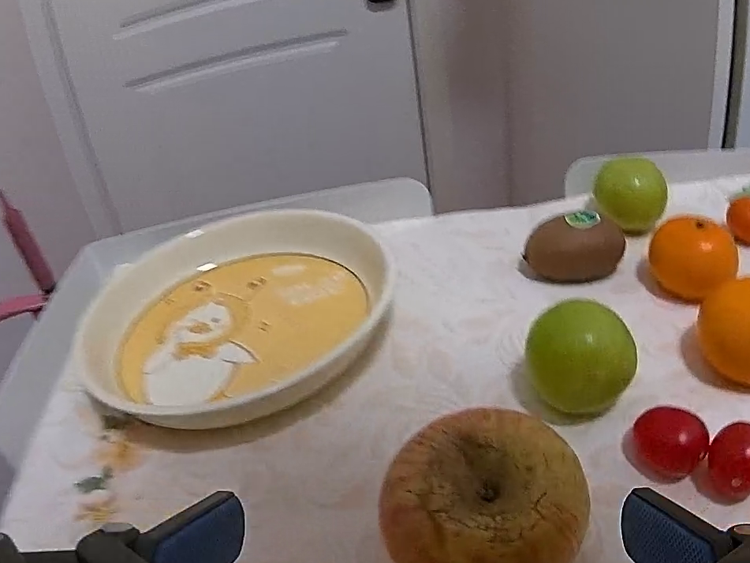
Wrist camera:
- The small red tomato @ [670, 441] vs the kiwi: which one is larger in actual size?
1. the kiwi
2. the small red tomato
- 1
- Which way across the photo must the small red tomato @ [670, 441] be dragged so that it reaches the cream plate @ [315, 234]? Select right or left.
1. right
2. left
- 2
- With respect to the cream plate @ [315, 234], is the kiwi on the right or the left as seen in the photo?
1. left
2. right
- 2
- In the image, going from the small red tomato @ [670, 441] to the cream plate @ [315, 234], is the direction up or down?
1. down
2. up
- 2
